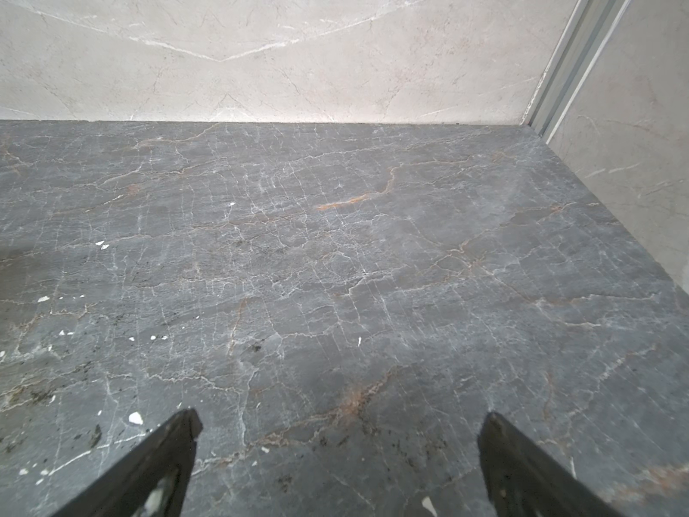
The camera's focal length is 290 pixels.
Operator: What's the z-distance of point (346, 466) from the camera in centimeters? Leave out the unit.
Robot: 15.2
Operator: Guess how far point (94, 457) is from the lens. Measure in centimeters. Leave out the unit.
Robot: 14.9
Operator: Would you say point (305, 154) is behind point (525, 372), depth-wise, from the camera's view? Write 1 for yes and 0 for no.
Robot: 1
Operator: Depth to point (599, 24), please. Measure in centimeters. Leave out the unit.
Robot: 34.2
Operator: Is the camera closer to point (315, 275) than to point (448, 91)? Write 1 for yes and 0 for no.
Robot: 1
